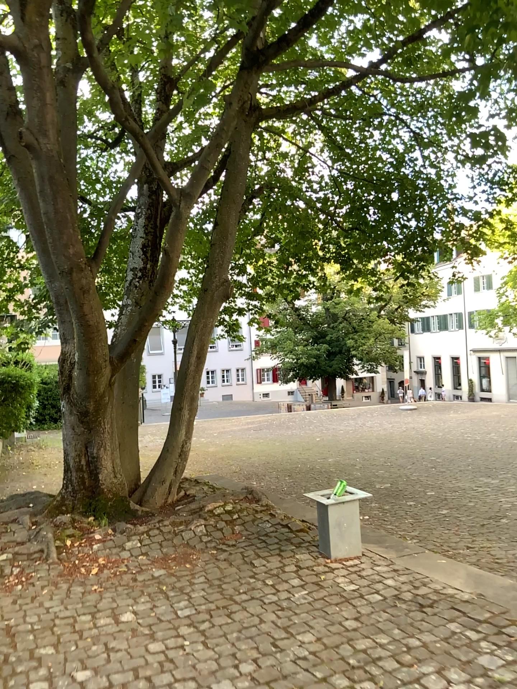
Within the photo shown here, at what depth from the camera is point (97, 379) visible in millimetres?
4723

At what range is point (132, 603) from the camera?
322 centimetres

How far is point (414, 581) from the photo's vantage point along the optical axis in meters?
3.36

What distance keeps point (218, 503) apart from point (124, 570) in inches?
53.8

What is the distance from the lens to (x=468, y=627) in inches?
110

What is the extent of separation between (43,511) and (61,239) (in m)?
2.34

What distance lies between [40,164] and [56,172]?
0.22m

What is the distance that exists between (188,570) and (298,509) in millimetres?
1422

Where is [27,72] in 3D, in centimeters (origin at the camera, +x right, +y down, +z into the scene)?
(-148, -170, 368)

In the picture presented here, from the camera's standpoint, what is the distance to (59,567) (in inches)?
148

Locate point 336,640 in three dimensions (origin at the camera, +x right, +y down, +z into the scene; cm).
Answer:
(37, 143, 269)

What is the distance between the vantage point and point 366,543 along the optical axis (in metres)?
4.16

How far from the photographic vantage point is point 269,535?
4.24m

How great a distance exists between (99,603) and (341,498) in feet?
5.55

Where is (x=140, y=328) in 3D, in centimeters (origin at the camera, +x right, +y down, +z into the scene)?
(-92, -7, 448)

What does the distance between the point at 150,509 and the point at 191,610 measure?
185 cm

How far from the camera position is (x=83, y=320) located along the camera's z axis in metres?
4.44

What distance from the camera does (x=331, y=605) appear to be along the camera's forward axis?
307 centimetres
